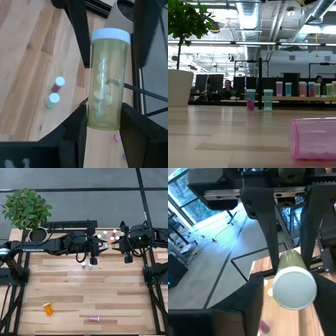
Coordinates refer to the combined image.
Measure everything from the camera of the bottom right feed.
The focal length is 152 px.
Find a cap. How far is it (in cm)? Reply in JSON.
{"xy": [294, 288], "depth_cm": 8.6}
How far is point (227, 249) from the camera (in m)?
3.134
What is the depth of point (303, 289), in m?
0.086
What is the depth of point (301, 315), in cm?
45.5
